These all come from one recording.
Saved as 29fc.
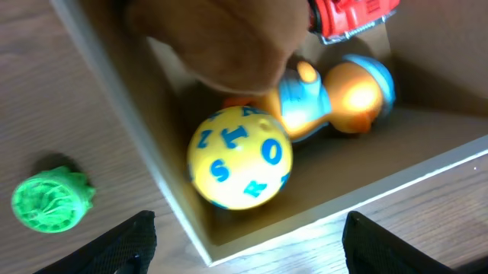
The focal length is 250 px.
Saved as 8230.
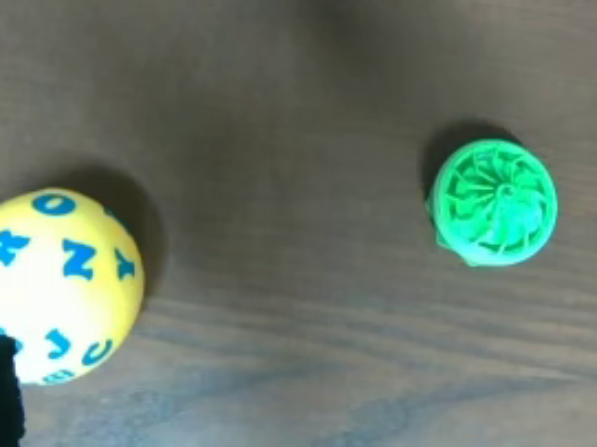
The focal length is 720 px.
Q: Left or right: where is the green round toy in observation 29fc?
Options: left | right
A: left
